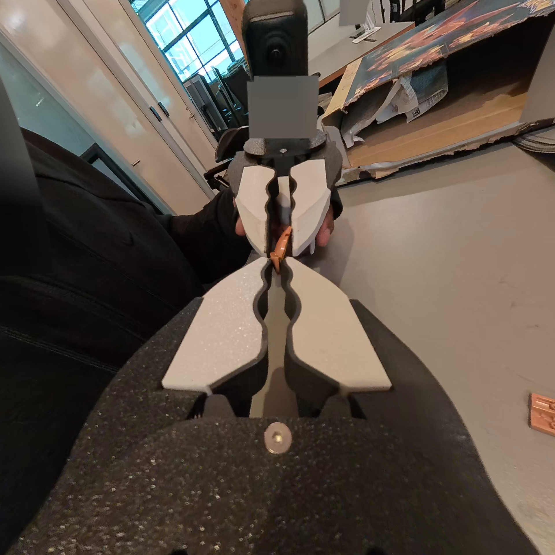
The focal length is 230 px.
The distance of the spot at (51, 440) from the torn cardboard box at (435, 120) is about 21 inches.
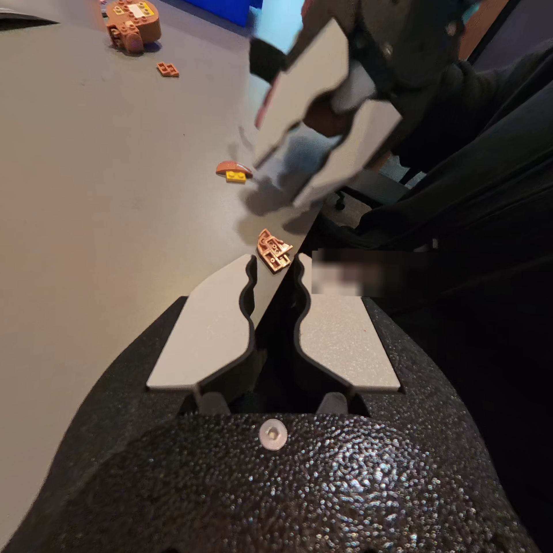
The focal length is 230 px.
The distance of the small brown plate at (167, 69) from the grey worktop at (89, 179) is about 6 inches.
